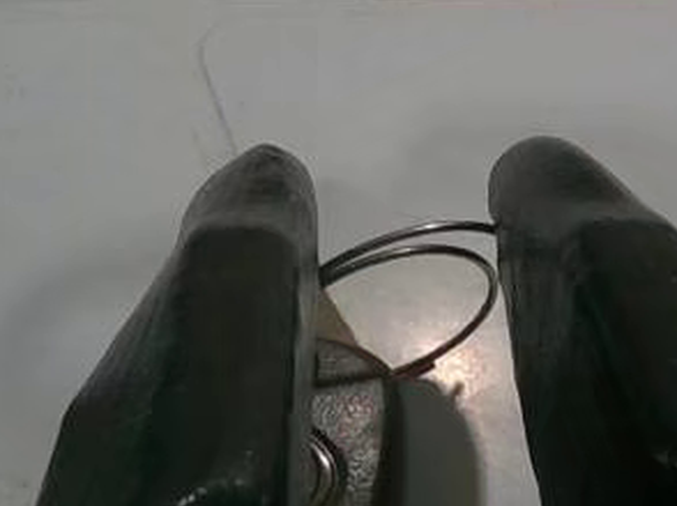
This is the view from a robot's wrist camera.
The spot at pixel (x=620, y=274) — depth in mm?
72 millimetres

The spot at pixel (x=542, y=468) — depth in mm?
94 millimetres

The spot at pixel (x=383, y=320) — depth in mm?
127 millimetres

The spot at pixel (x=180, y=355) — depth in mm?
68 millimetres

The spot at pixel (x=539, y=410) — depth in mm?
92 millimetres

The spot at pixel (x=185, y=166) — depth in mm?
137 millimetres

Range to the spot at pixel (x=54, y=233) in mm?
127 millimetres

